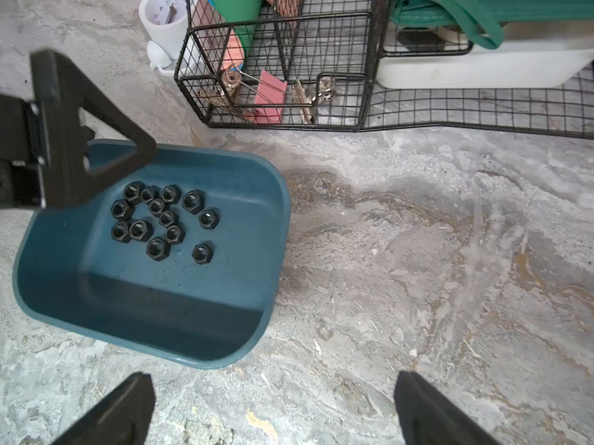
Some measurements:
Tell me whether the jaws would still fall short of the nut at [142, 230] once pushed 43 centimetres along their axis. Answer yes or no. No
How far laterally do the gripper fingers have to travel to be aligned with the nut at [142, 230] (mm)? 154 millimetres to the left
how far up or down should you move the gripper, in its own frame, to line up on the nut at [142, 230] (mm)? 42 millimetres down
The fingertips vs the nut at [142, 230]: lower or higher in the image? Lower
